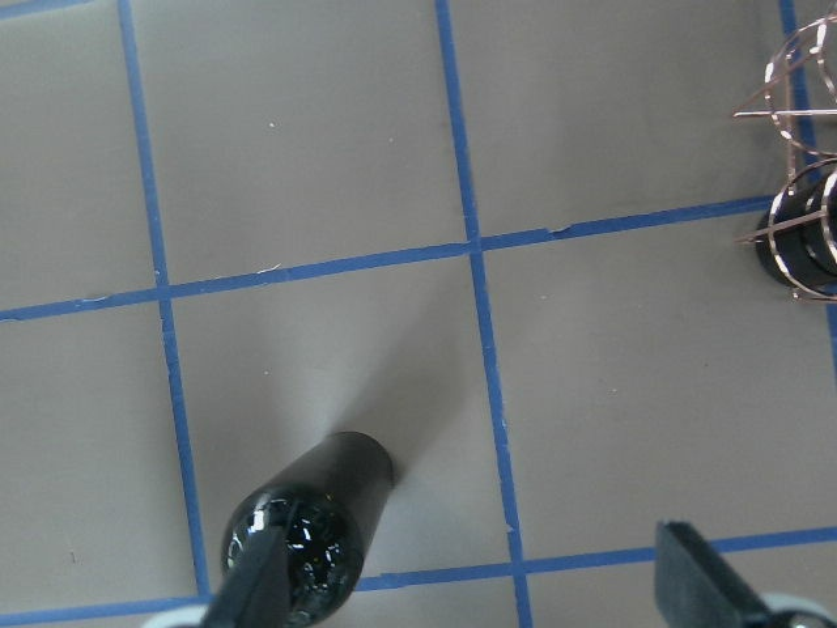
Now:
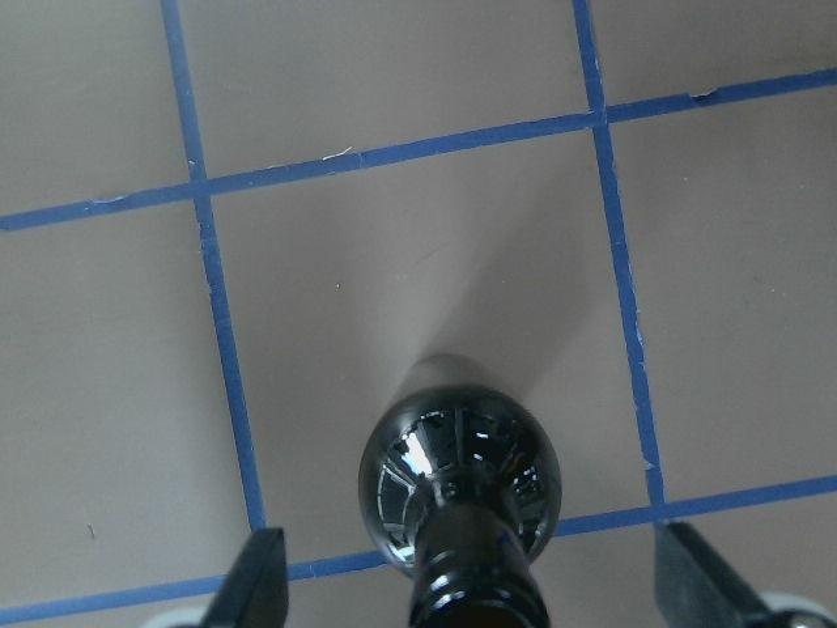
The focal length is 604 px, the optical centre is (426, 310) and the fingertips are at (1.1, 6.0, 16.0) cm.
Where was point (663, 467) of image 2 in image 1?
[522, 531]
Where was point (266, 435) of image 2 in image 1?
[208, 488]
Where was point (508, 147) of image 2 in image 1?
[401, 268]
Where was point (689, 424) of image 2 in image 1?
[544, 496]
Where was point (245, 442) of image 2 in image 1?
[191, 494]
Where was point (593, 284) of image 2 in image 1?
[466, 379]
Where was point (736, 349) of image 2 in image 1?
[584, 437]
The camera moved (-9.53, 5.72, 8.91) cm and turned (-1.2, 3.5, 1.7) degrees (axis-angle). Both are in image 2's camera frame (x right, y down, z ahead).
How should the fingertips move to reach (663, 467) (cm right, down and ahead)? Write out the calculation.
In image 1: (522, 531)
Lens distortion: small
With the camera's turn undone = (522, 531) rotated by (1.2, -3.5, -1.7) degrees = (490, 513)
Disparity in x = 490 - 663 = -173 px
Pixels from centre = 490 - 426 = 64 px
Depth = (focal length · move right - pixels from centre · move ahead) / disparity = (604 · (-9.53) - 64 · 8.91) / (-173) = (-5756.12 - 570.24) / (-173) = -6326.36 / (-173) = 36.6 cm
Right of the camera = (x - centre x) · depth / focal length = (663 - 426) · 36.6 / 604 = 14.4 cm
Down from the camera = (y - centre y) · depth / focal length = (467 - 310) · 36.6 / 604 = 9.5 cm
From the fingertips = (right, down, depth) - fingertips = (14.4, 9.5, 36.6) - (1.1, 6.0, 16.0) = (13.3, 3.5, 20.6) cm
If I closed now, would that point be between the fingertips? no
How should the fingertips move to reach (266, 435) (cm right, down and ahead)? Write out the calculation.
In image 1: (208, 488)
Lens distortion: small
With the camera's turn undone = (208, 488) rotated by (1.2, -3.5, -1.7) degrees = (172, 485)
Disparity in x = 172 - 266 = -94 px
Pixels from centre = 172 - 426 = -254 px
Depth = (focal length · move right - pixels from centre · move ahead) / disparity = (604 · (-9.53) - (-254) · 8.91) / (-94) = (-5756.12 - (-2263.14)) / (-94) = -3492.98 / (-94) = 37.2 cm
Right of the camera = (x - centre x) · depth / focal length = (266 - 426) · 37.2 / 604 = -9.9 cm
Down from the camera = (y - centre y) · depth / focal length = (435 - 310) · 37.2 / 604 = 7.7 cm
From the fingertips = (right, down, depth) - fingertips = (-9.9, 7.7, 37.2) - (1.1, 6.0, 16.0) = (-11.0, 1.7, 21.2) cm
If I closed now, would that point be between the fingertips? no
